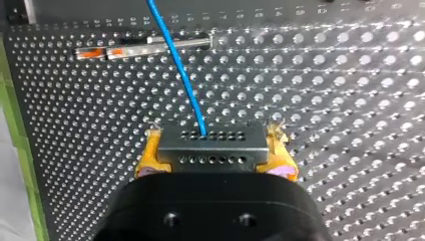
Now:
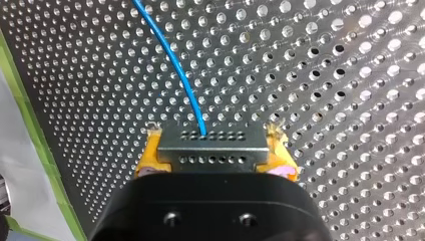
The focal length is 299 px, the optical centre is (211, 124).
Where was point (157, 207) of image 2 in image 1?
on the gripper
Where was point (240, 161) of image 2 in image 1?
moved
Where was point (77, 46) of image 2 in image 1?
[91, 173]
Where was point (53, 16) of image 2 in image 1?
[76, 149]
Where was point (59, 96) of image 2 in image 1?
[66, 199]
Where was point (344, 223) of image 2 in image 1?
out of view
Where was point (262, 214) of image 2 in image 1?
on the gripper
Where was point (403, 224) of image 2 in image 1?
out of view
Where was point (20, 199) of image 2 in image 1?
out of view
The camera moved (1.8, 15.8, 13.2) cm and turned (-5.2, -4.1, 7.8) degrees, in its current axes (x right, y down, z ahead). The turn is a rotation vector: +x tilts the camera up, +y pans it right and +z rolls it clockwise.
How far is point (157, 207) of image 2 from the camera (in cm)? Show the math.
Match in image 1: it moves with the camera, so can't triangulate
Depth by eye ~ 7.8 cm
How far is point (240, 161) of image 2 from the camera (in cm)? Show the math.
Match in image 1: it moved, so can't triangulate
Depth by eye ~ 11.8 cm
